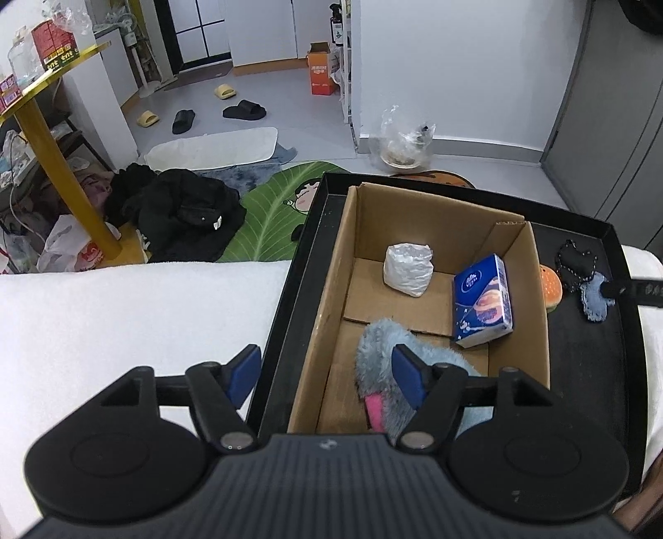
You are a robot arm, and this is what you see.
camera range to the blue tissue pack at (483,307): 22.8 cm
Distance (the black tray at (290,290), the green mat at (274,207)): 80.1 cm
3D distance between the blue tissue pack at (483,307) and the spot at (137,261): 102.6 cm
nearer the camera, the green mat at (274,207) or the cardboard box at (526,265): the cardboard box
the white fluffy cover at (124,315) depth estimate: 29.4 cm
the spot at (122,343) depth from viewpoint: 27.7 cm
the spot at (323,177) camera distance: 35.8 cm
